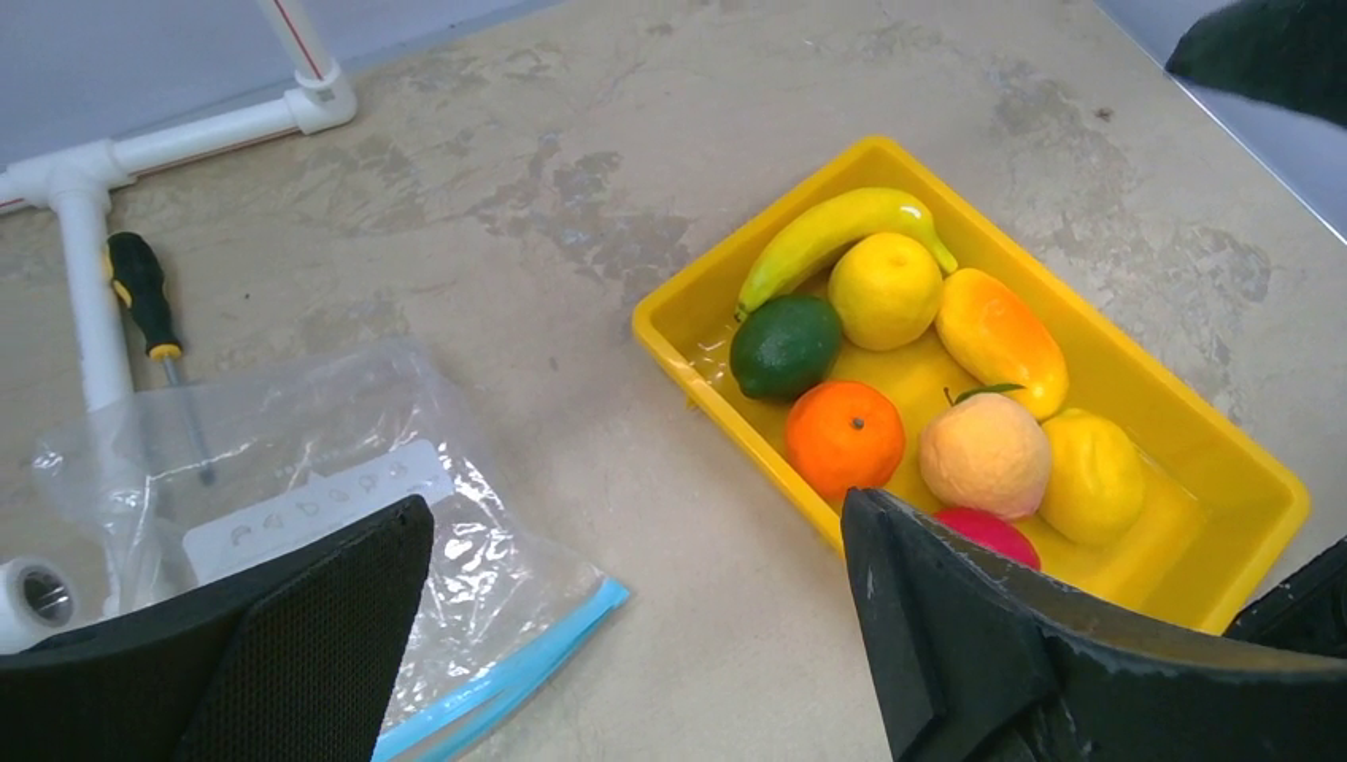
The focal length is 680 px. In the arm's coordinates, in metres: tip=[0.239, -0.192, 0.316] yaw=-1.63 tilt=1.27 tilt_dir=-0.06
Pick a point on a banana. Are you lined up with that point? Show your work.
Banana: at (826, 234)
Spot straight below the gripper: (652, 630)
Error right in the picture ≈ 0.113 m
Error up in the picture ≈ 0.249 m
Picture right, in the arm's axes = (cos(yaw), sin(yaw)) = (cos(-1.63), sin(-1.63)) = (-0.059, -0.998)
Picture up, in the arm's axes = (-sin(yaw), cos(yaw)) = (0.998, -0.059)
Move = error right × picture right + error up × picture up = 0.113 × (-0.059, -0.998) + 0.249 × (0.998, -0.059) = (0.242, -0.127) m
Goal = tip + move = (0.239, -0.192) + (0.242, -0.127) = (0.481, -0.319) m
Distance to move = √(0.242² + (-0.127)²) = 0.273 m
Lined up (within 0.02 m)? 0.273 ≥ 0.02, so no
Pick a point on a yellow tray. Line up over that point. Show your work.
Yellow tray: at (1206, 421)
Spot straight below the gripper: (652, 630)
Error right in the picture ≈ 0.350 m
Error up in the picture ≈ 0.122 m
Picture right, in the arm's axes = (cos(yaw), sin(yaw)) = (cos(-1.63), sin(-1.63)) = (-0.059, -0.998)
Picture up, in the arm's axes = (-sin(yaw), cos(yaw)) = (0.998, -0.059)
Move = error right × picture right + error up × picture up = 0.350 × (-0.059, -0.998) + 0.122 × (0.998, -0.059) = (0.101, -0.356) m
Goal = tip + move = (0.239, -0.192) + (0.101, -0.356) = (0.340, -0.548) m
Distance to move = √(0.101² + (-0.356)²) = 0.370 m
Lined up before moving (within 0.02 m)? 0.370 ≥ 0.02, so no
